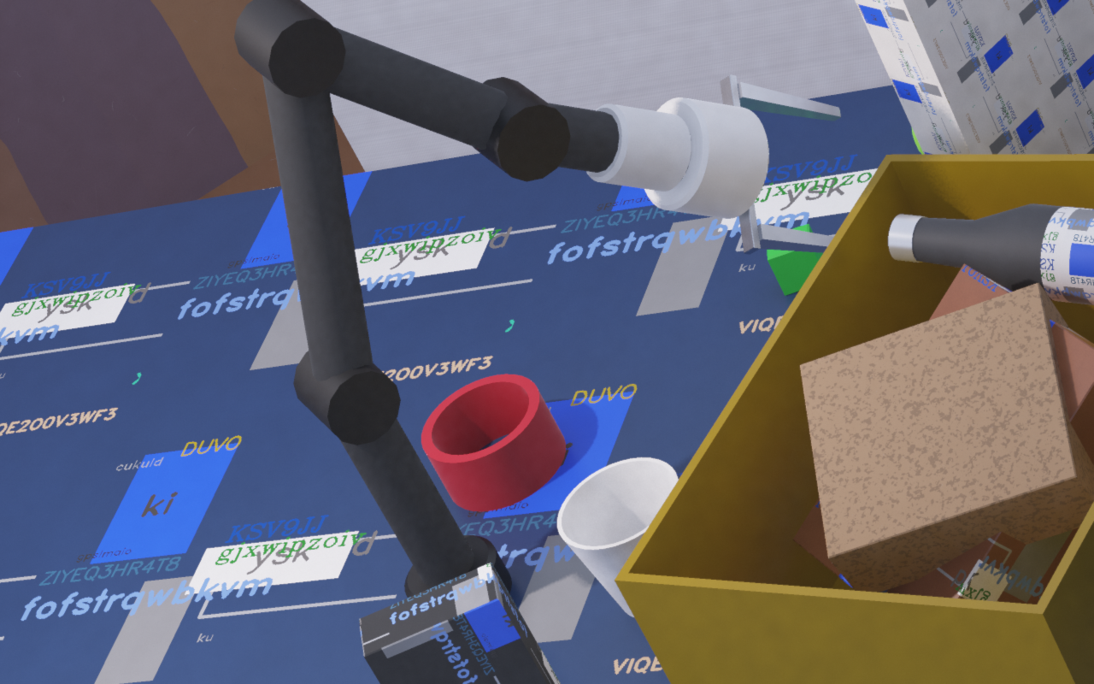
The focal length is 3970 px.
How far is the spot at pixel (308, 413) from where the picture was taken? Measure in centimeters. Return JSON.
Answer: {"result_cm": 301}
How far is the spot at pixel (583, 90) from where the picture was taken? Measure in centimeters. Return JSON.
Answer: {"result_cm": 405}
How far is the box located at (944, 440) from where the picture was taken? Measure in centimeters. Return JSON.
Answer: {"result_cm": 240}
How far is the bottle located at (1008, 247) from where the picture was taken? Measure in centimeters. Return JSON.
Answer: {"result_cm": 251}
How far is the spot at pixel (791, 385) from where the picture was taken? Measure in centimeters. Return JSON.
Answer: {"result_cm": 255}
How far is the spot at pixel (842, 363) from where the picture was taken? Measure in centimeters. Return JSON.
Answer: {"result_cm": 246}
